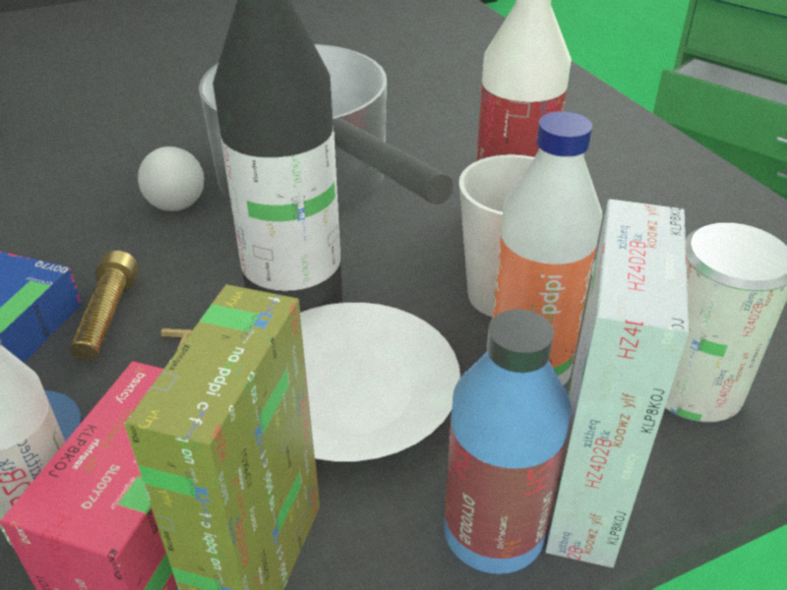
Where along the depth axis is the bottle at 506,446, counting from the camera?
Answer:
~37.7 cm
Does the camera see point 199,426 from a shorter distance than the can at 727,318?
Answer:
Yes
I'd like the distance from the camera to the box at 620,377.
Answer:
~35.8 cm
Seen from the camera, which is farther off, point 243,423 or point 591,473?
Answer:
Point 591,473
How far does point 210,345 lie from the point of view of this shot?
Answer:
~34.9 cm
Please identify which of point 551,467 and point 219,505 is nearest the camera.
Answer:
Point 219,505
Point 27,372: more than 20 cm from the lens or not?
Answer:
Yes
